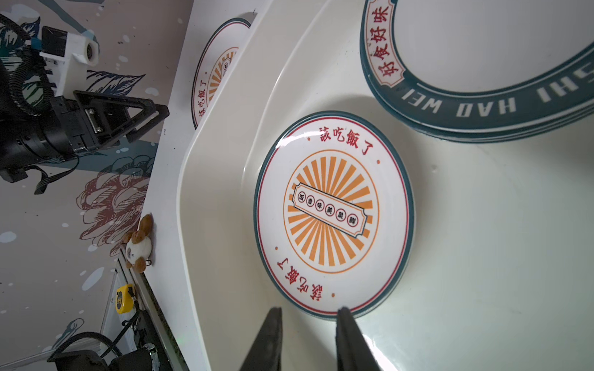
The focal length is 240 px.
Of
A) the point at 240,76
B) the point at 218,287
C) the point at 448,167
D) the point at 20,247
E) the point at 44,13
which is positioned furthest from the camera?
the point at 20,247

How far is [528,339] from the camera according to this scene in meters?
0.14

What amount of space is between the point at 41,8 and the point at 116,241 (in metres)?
0.48

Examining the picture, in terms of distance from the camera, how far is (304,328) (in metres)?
0.26

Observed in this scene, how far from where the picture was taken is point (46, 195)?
0.53 meters

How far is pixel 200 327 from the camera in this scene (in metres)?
0.23

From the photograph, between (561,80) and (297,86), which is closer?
(561,80)

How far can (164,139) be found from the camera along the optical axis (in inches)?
21.45

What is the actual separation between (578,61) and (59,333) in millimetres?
1018

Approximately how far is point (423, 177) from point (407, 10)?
12.6 cm

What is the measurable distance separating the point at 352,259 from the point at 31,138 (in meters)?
0.41

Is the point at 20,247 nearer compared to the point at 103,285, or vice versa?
the point at 20,247

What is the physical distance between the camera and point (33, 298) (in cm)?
59.5

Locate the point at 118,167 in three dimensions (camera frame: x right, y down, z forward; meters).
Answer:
(-0.423, -0.040, 0.599)

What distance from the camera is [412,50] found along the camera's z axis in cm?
18.4

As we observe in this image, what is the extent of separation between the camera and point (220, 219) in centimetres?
30.2

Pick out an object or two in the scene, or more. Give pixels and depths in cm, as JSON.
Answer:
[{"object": "sunburst plate", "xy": [332, 215], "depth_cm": 23.8}]

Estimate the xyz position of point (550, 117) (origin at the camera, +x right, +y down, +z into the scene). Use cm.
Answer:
(13.5, -3.4, 12.2)
